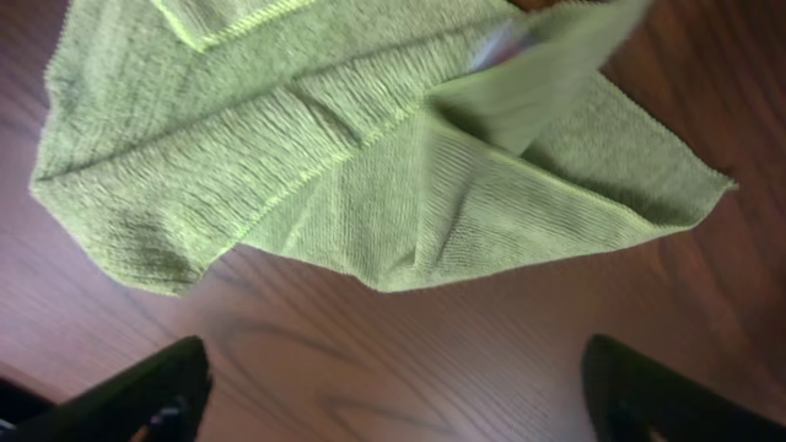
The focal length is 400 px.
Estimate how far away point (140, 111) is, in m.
0.191
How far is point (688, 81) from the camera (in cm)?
18.1
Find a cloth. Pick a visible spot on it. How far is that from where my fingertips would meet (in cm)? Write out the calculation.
Where the fingertips would meet: pixel (388, 365), depth ≈ 9.5 cm
Cloth: pixel (292, 133), depth ≈ 18.4 cm
Ahead = object depth - fingertip depth = 18.4 - 9.5 = 8.9 cm
Right of the fingertips ≈ -4.4 cm
Down from the fingertips ≈ -7.5 cm
Distance = √(ahead² + right² + down²) = √(8.9² + (-4.4)² + (-7.5)²) = 12.4 cm
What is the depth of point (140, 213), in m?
0.205
